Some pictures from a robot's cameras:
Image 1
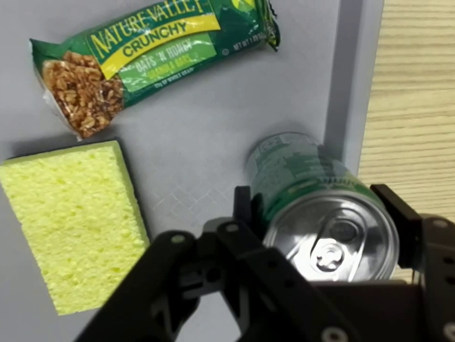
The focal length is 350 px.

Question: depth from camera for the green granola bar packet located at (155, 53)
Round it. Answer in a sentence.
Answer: That's 0.18 m.

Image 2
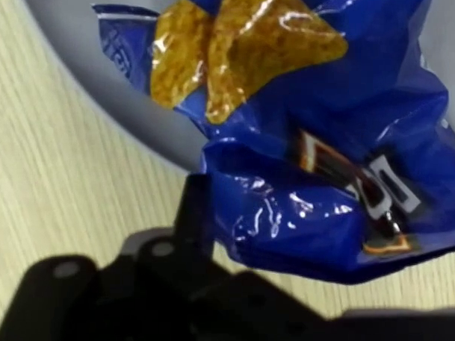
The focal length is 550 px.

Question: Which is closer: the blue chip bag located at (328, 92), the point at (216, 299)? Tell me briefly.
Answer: The point at (216, 299), it seems.

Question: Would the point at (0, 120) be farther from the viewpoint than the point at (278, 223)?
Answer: Yes.

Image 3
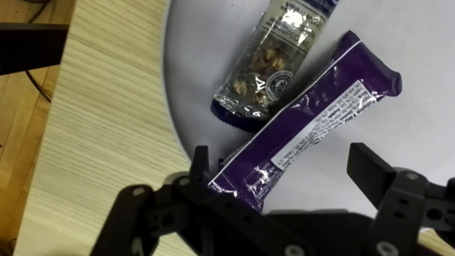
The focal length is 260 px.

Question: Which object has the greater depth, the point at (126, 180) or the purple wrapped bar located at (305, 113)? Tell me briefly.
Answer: Farther: the point at (126, 180)

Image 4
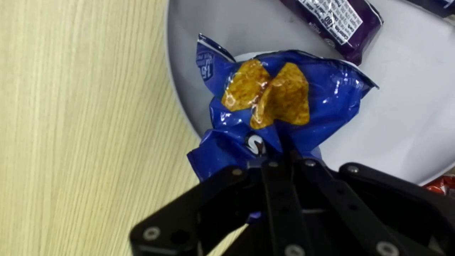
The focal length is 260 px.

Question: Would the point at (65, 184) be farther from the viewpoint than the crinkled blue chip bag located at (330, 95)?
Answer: Yes.

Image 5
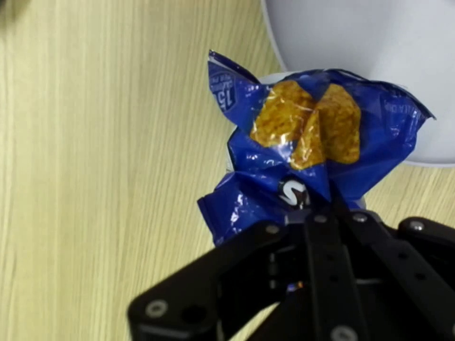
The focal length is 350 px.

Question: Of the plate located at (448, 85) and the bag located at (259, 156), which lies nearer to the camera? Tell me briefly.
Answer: the bag

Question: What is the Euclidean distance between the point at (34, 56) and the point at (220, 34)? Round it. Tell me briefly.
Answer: approx 0.13 m

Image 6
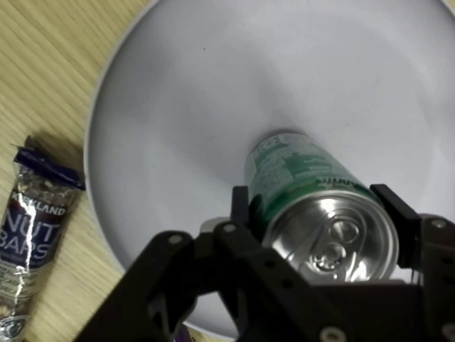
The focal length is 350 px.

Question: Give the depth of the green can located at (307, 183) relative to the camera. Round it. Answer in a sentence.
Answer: It's roughly 0.14 m from the lens.

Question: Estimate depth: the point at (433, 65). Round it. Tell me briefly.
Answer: Close to 0.22 m.

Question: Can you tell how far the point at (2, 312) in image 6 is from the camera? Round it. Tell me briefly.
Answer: About 0.23 m.

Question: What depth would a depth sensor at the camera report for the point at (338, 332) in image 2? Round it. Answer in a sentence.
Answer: It's about 0.08 m away.

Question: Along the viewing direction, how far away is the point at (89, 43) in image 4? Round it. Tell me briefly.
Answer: Estimated at 0.20 m.

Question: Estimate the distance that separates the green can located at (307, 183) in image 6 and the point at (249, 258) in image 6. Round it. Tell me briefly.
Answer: ~0.05 m

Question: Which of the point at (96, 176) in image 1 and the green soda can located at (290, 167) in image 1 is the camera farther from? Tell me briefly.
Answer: The point at (96, 176) in image 1, I'd say.

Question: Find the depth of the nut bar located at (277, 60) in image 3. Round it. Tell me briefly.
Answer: Estimated at 0.16 m.

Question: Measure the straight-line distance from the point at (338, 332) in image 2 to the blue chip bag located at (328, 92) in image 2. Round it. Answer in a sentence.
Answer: The distance is about 0.09 m.

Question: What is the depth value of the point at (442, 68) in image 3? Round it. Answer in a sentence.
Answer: It's roughly 0.17 m from the lens.

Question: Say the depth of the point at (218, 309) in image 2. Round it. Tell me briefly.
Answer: Roughly 0.09 m from the viewpoint.

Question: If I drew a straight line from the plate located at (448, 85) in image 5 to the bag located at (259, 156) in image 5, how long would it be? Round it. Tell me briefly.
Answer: Best guess: 0.17 m.

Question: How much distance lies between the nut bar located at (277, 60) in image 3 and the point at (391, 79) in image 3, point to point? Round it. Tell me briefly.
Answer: Around 0.07 m, point to point.

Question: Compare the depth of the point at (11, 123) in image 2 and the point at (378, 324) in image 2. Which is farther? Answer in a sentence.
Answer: The point at (11, 123) in image 2 sits farther back.

